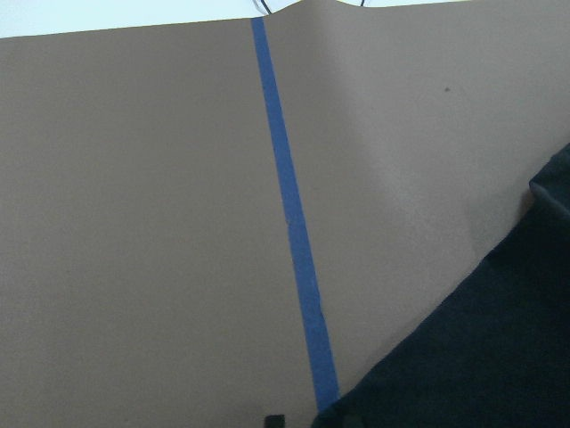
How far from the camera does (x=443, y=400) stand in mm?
164

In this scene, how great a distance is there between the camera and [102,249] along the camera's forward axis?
8.32 inches

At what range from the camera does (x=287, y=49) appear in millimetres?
315

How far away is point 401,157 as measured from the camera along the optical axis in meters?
0.247

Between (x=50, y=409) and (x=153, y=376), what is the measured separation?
0.137 ft

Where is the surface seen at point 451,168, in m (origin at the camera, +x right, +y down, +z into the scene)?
(0.097, -0.028, 0.242)

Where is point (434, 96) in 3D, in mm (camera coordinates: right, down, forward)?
(101, -81, 281)

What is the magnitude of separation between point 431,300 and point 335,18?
0.250m

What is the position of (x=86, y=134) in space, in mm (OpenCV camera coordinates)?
(-126, -52, 262)

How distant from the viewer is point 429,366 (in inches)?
6.78

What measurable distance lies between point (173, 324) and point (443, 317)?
121 millimetres

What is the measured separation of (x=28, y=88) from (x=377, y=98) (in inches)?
9.58

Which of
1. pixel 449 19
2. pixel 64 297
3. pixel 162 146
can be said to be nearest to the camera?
pixel 64 297

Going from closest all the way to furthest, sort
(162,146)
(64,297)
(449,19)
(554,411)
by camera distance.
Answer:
(554,411)
(64,297)
(162,146)
(449,19)

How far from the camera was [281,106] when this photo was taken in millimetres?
276

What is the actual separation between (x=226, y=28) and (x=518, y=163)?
9.35 inches

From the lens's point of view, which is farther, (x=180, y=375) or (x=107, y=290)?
(x=107, y=290)

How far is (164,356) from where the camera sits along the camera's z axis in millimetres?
179

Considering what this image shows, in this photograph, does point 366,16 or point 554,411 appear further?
point 366,16

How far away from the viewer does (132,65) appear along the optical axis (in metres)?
0.305

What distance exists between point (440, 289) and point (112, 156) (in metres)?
0.199

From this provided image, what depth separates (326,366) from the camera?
0.176 metres

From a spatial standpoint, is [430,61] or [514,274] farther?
[430,61]
